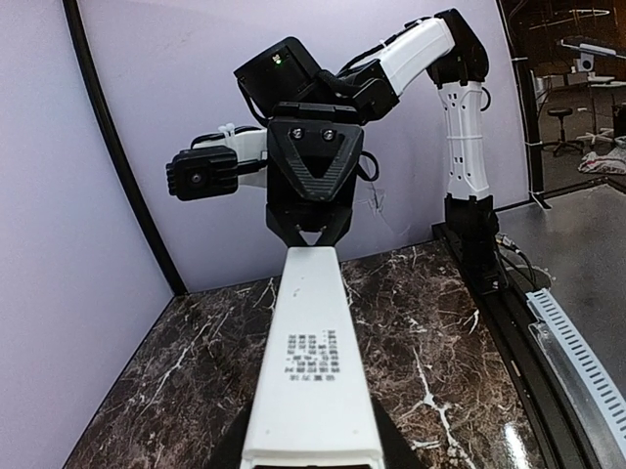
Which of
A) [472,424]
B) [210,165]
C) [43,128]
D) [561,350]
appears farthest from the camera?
[43,128]

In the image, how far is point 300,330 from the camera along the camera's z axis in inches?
4.15

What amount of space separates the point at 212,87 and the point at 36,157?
1.407 ft

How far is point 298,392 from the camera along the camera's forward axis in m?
0.08

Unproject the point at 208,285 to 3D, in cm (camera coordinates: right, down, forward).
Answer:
(-27.9, 14.5, 94.4)

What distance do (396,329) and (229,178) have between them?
0.39 metres

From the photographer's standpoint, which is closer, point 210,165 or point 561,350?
point 210,165

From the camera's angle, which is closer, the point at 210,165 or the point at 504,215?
the point at 210,165

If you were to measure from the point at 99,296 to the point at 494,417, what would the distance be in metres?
0.76

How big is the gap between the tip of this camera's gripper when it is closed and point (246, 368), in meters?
0.48

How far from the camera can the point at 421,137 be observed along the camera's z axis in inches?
28.12

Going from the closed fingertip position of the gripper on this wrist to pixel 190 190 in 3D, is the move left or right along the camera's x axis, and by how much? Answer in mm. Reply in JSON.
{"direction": "left", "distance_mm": 87}

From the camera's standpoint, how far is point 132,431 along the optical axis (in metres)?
0.45

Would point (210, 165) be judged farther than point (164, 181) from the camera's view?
No

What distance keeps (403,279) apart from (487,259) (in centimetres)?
17.0

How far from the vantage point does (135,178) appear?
2.724 ft

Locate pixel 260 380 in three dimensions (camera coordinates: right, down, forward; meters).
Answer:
(-0.012, 0.038, 0.082)

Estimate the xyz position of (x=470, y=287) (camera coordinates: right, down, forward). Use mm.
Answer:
(294, 92, 540)

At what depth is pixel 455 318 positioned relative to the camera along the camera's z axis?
489 millimetres

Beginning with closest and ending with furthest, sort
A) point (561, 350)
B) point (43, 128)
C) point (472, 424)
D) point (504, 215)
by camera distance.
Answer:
point (472, 424) < point (561, 350) < point (43, 128) < point (504, 215)

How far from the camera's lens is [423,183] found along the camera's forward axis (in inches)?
29.85

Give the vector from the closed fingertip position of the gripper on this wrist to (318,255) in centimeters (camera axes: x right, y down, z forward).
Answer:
(0.5, -4.3, 9.0)

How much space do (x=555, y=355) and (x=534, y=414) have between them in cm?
9.7

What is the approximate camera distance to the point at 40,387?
1.405ft

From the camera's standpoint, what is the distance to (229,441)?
7.4 centimetres

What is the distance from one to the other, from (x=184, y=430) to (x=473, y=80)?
0.69 m

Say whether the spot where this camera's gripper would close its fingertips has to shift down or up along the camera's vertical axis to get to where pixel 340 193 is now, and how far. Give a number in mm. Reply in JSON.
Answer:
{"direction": "up", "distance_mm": 86}
